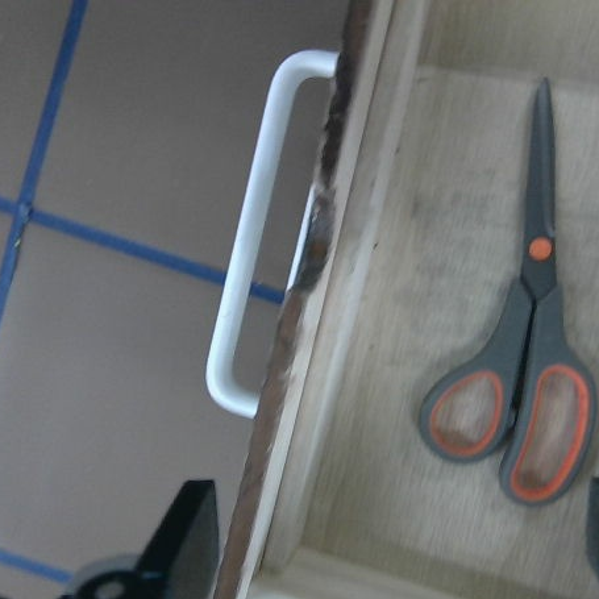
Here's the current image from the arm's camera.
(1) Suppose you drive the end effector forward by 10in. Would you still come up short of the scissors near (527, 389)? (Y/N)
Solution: N.
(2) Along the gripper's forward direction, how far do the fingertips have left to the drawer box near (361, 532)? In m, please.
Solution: ~0.133m.
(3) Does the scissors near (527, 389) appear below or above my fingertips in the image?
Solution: Above.
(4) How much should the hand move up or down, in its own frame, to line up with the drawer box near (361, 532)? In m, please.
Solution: Down 0.062m.
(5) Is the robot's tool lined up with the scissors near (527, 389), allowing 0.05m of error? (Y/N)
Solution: N.
